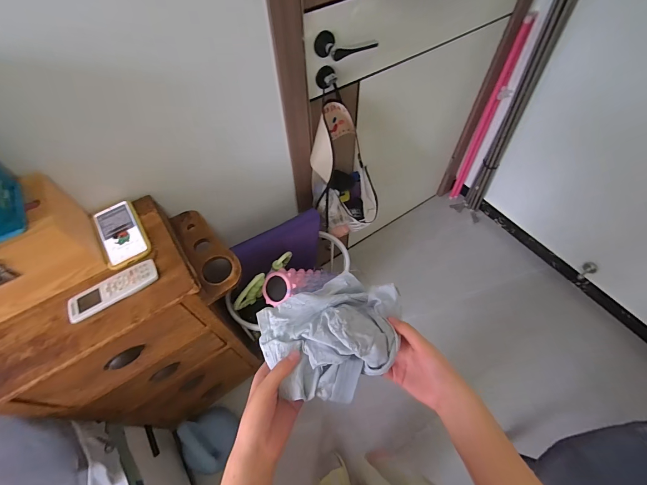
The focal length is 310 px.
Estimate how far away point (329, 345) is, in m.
0.350
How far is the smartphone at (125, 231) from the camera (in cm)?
65.9
